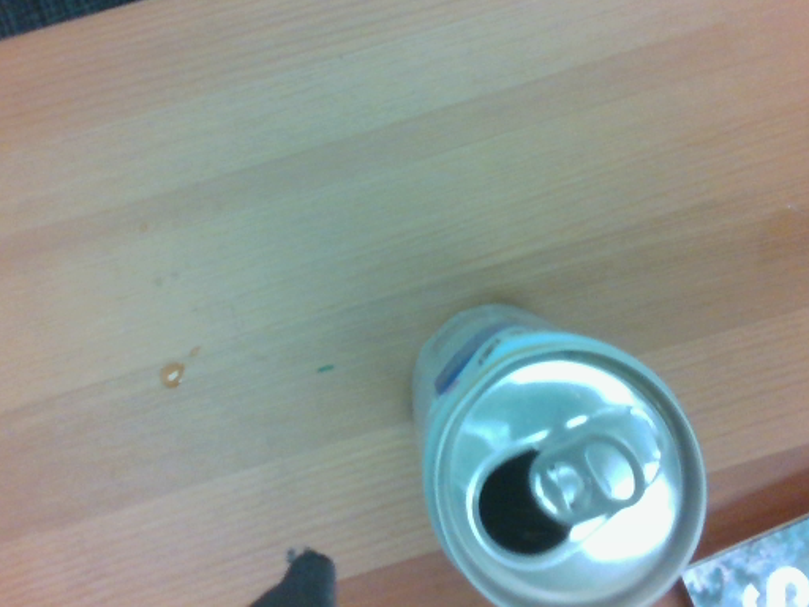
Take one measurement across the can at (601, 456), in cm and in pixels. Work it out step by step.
True size ≈ 5.5 cm
Endpoints: (422, 456), (700, 456)
Size in pixels = 700 - 422 = 278 px
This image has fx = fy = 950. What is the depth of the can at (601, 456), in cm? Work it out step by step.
Depth = focal length · true size / size in pixels = 950 · 5.5 / 278 = 18.8 cm
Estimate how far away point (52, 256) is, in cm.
31.8
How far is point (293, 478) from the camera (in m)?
0.312
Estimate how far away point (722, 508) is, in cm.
31.1
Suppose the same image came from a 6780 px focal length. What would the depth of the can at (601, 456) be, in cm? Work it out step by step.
Depth = focal length · true size / size in pixels = 6780 · 5.5 / 278 = 134.1 cm
